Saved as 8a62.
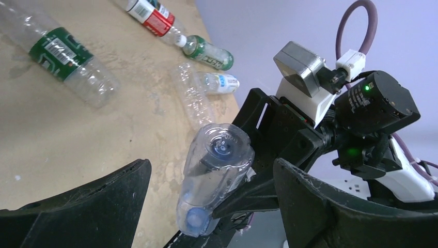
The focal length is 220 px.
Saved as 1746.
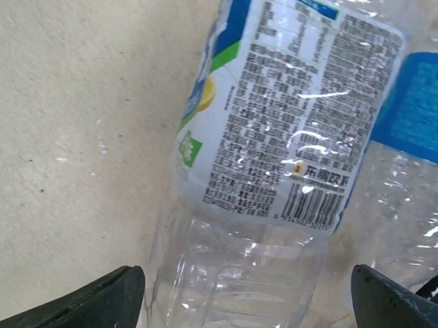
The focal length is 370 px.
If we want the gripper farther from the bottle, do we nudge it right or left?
left
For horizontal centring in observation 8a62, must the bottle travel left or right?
right
